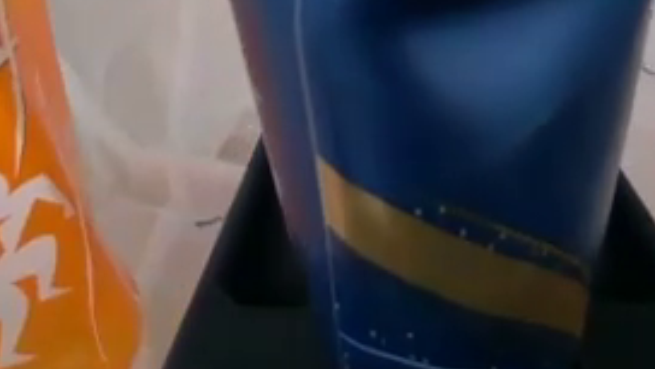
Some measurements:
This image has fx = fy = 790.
Question: Report the depth difference of the spot at <186, 184> with respect to the spot at <249, 319>.
[a] 17.6 cm
[b] 37.1 cm
Answer: [a] 17.6 cm

Question: Is the spot at <282, 329> set back farther from the camera than the spot at <225, 104>?
[a] Yes
[b] No
Answer: [b] No

Question: In this picture, how far from the camera is the spot at <648, 346>?
[a] 7.4 cm
[b] 5.0 cm
[c] 11.0 cm
Answer: [a] 7.4 cm

Question: Give the depth of the spot at <220, 198> relative to the camera.
[a] 10.6 cm
[b] 6.8 cm
[c] 25.3 cm
[d] 16.4 cm
Answer: [c] 25.3 cm

Question: Let me know whether the spot at <152, 49> is farther from the camera than 60 cm.
[a] No
[b] Yes
Answer: [a] No

